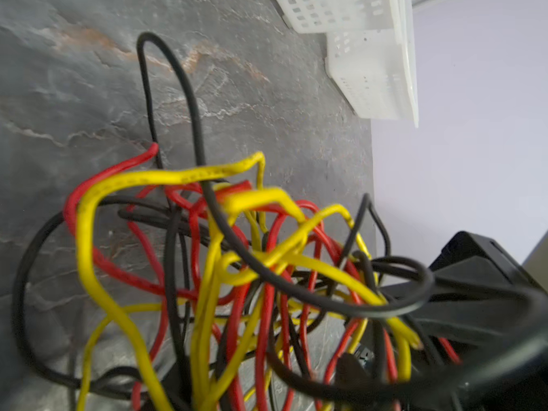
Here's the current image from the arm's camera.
> Based on the wrist camera, what up or down move of the end effector aligns it with the white slotted basket near x=325, y=4?
Up 0.14 m.
> teleop check: sideways distance from claw to the white slotted basket near x=325, y=4?
Right 0.06 m.
> Given the gripper's current pointing direction, how far ahead of the fingertips is the white slotted basket near x=325, y=4?
0.24 m.
